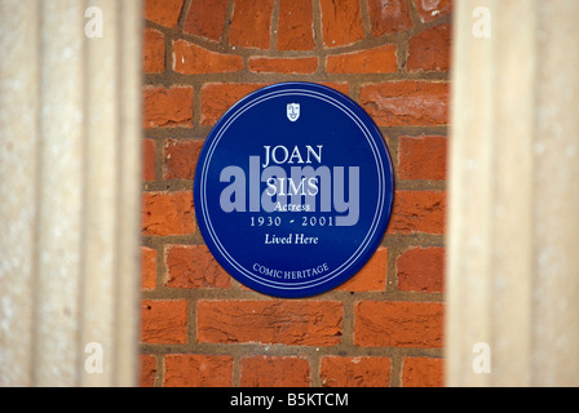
I'm curious how wide the circular blue plaque at 292,189 is. Use m. Roughly is fine. 0.3
The single brick at 270,322 length? Use m. Roughly is fine. 0.2
